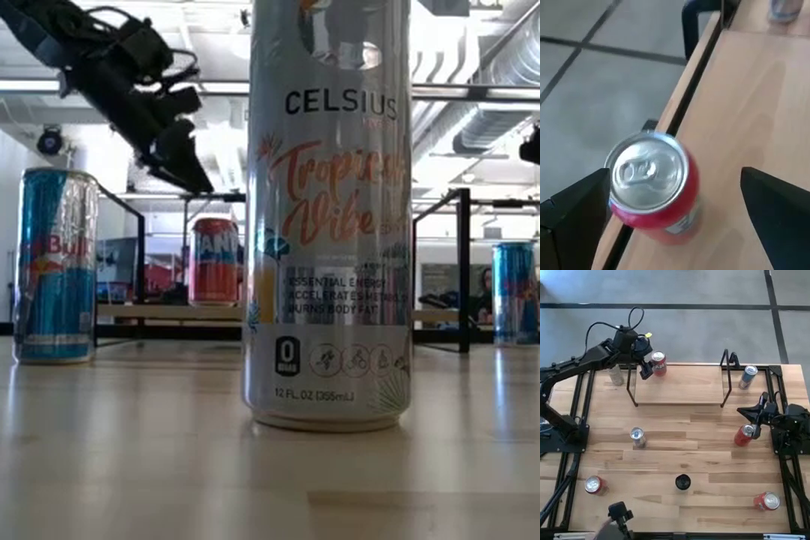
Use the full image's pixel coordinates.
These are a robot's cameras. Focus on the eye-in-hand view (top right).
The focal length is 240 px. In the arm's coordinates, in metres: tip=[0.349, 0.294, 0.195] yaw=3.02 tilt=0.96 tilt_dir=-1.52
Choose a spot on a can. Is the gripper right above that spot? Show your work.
Can: at (654, 187)
Where the gripper would land: (687, 202)
Gap right in the image ≈ -0.018 m
Gap up in the image ≈ 0.008 m
Image right, in the arm's axes = (cos(yaw), sin(yaw)) = (cos(3.02), sin(3.02)) = (-0.993, 0.121)
Image up, in the arm's axes = (-sin(yaw), cos(yaw)) = (-0.121, -0.993)
Move = gap right × image right + gap up × image up = -0.018 × (-0.993, 0.121) + 0.008 × (-0.121, -0.993) = (0.017, -0.010) m
New position = tip + move = (0.349, 0.294) + (0.017, -0.010) = (0.366, 0.284) m
Distance to move = √(0.017² + (-0.010)²) = 0.01972 m
Lined up (within 0.02 m)? 0.01972 < 0.02, so yes
